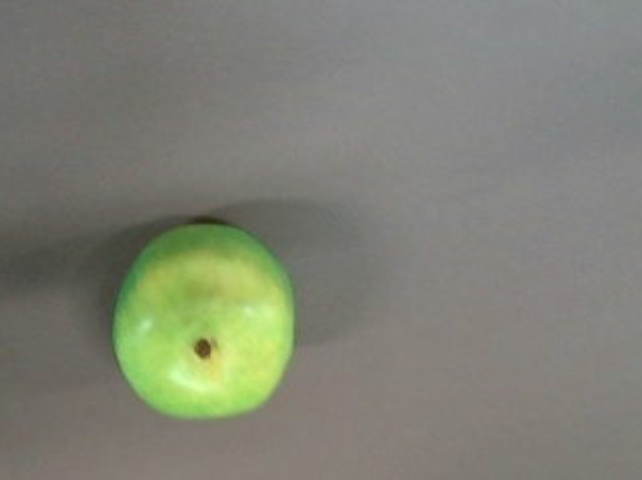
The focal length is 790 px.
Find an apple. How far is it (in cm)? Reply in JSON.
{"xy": [201, 321], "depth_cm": 30.9}
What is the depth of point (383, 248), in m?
0.37
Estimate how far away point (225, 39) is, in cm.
32.5
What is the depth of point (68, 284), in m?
0.37
